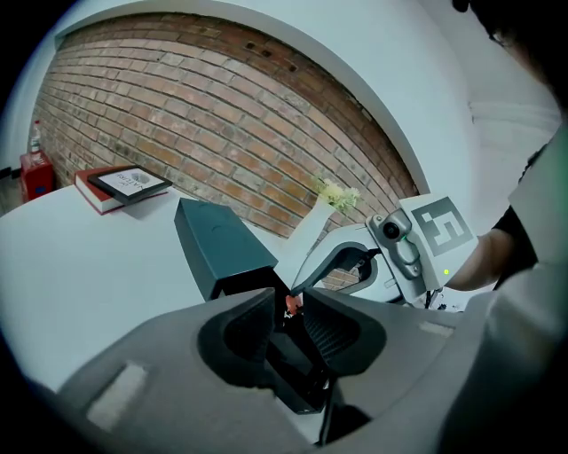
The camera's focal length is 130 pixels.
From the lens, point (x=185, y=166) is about 40.3 centimeters away.
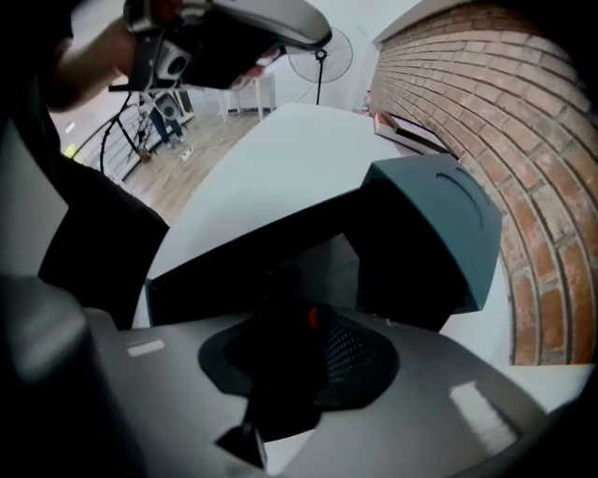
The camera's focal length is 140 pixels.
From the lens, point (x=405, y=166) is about 11.2 centimeters away.
